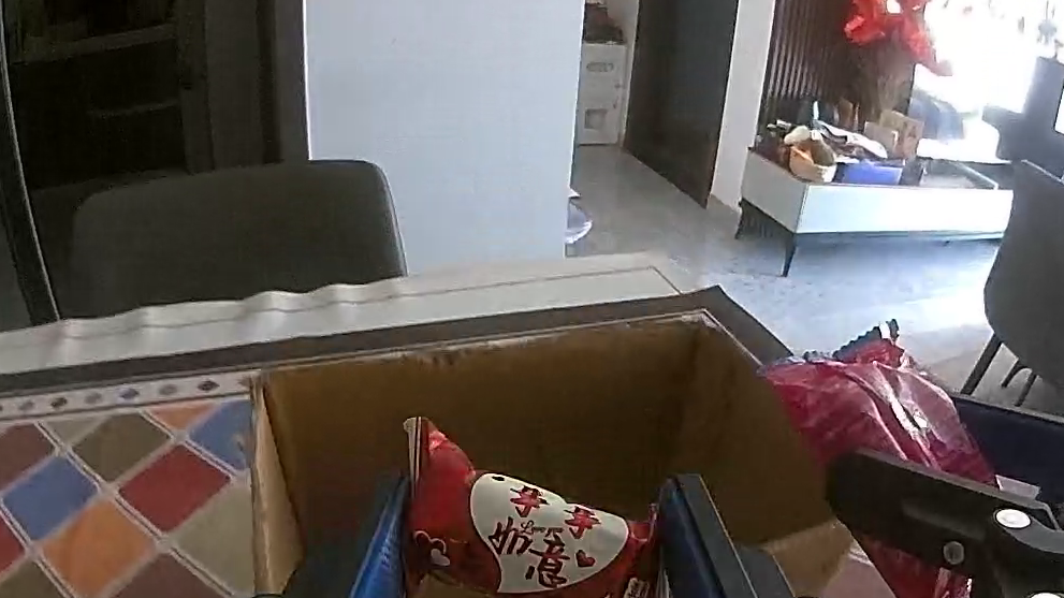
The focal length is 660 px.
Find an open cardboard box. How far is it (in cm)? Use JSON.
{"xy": [545, 388], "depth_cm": 32.9}
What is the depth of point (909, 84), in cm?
238.0
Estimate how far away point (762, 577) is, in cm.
8.4
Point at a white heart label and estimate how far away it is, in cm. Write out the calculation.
Location: (535, 554)
Edge pixels: (472, 523), (601, 570)
Size in pixels = √((601 − 472)² + (570 − 523)²) = 137 px
Real size ≈ 2.4 cm
Depth = focal length × real size / size in pixels = 660 × 2.4 / 137 = 11.6 cm
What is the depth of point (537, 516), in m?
0.111
